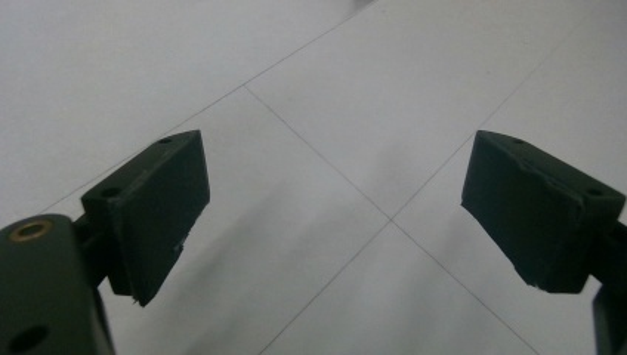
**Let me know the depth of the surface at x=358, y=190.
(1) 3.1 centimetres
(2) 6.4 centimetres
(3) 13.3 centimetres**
3

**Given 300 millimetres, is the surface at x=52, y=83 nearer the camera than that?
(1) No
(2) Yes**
2

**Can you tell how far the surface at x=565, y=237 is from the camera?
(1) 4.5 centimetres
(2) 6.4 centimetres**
2

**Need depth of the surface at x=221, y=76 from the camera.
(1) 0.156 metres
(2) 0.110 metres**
1

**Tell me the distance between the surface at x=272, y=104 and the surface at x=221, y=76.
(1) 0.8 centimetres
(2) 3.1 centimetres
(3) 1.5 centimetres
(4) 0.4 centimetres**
2

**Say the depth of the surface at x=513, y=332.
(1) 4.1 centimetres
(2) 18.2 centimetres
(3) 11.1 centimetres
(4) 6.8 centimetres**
3

